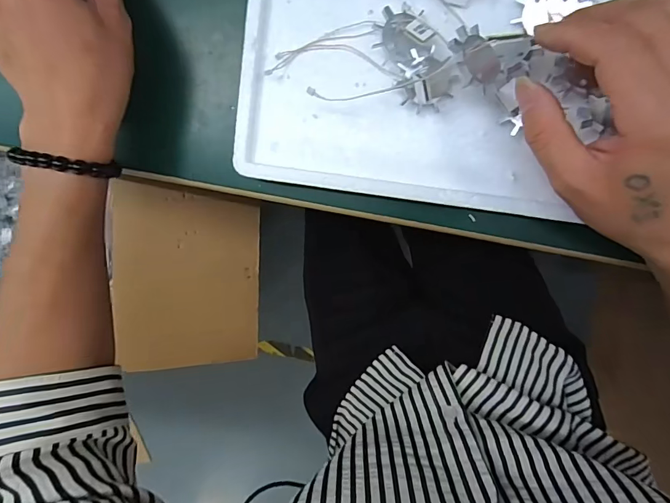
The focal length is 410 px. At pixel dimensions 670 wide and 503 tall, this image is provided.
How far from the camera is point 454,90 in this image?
0.259 metres

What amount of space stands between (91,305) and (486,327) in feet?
1.186

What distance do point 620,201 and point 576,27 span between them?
3.46 inches

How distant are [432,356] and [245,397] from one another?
0.767m

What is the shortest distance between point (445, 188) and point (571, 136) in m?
0.084

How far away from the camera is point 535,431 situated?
36.7 centimetres

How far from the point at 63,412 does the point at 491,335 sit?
37.4 cm

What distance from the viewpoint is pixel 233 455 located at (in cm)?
105.8

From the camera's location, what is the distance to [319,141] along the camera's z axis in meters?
0.280

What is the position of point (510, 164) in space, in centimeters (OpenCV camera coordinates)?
(11.5, -5.8, 26.3)

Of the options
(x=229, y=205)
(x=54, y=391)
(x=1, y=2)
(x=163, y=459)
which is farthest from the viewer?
(x=163, y=459)

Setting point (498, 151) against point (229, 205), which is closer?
point (498, 151)

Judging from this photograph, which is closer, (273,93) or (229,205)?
(273,93)

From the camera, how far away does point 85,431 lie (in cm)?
28.0

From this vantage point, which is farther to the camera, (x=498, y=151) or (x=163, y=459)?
(x=163, y=459)

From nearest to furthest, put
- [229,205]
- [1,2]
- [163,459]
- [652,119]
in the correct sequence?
[652,119] → [1,2] → [229,205] → [163,459]

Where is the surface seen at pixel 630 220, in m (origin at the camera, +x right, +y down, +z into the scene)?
(0.153, -0.017, 0.208)

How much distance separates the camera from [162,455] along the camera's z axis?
98.0cm

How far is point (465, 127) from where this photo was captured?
0.864 feet

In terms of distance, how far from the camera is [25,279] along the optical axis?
0.265 meters

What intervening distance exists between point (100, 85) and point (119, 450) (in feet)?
0.842

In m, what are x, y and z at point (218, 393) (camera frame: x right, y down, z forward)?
(-0.290, 0.352, 1.057)

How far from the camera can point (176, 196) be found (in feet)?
1.900
